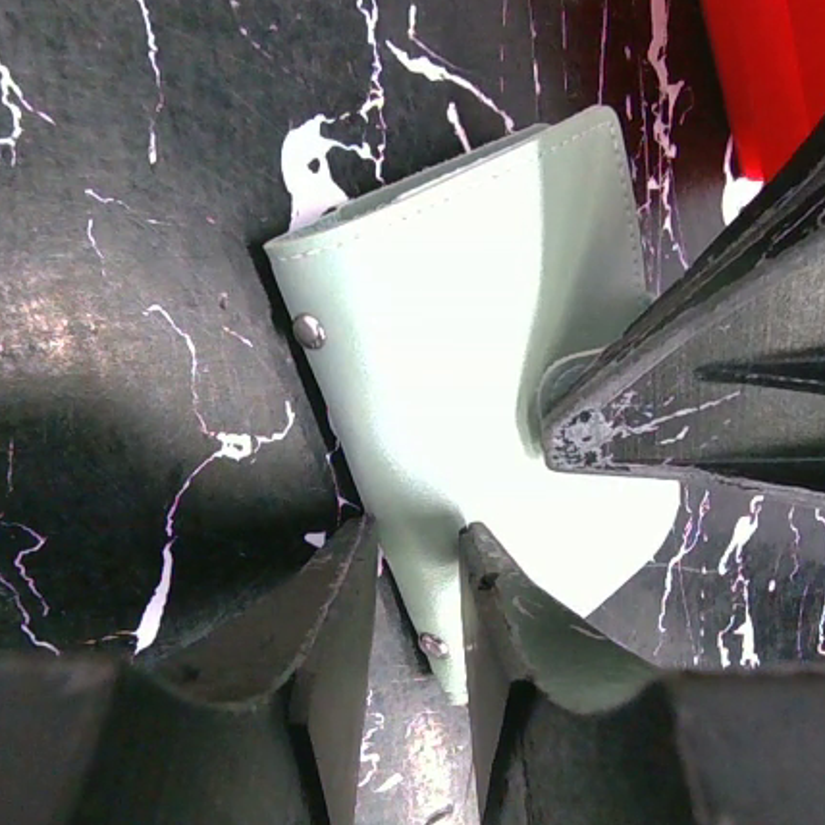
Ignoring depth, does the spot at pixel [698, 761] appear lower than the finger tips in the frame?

Yes.

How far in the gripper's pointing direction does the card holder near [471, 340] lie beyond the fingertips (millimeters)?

Roughly 24 mm ahead of the tips.

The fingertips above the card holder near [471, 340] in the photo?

No.

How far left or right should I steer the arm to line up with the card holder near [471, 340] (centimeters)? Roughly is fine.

Looks like 1 cm to the right.

